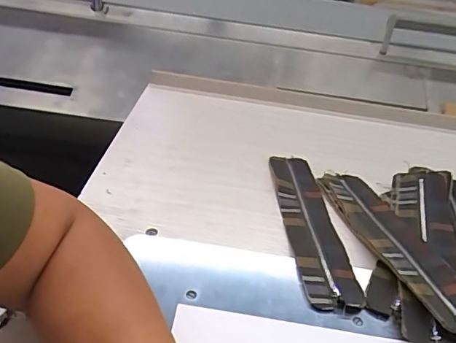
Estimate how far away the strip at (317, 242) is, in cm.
50.6
